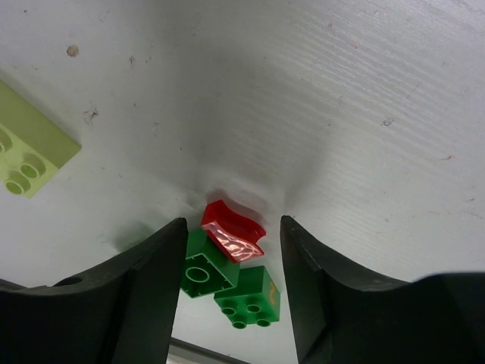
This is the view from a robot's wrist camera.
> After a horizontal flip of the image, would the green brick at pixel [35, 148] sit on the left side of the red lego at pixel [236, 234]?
No.
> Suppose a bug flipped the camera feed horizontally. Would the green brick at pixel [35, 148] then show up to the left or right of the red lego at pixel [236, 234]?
Right.
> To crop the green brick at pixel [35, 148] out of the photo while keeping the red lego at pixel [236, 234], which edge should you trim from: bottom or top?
Top.
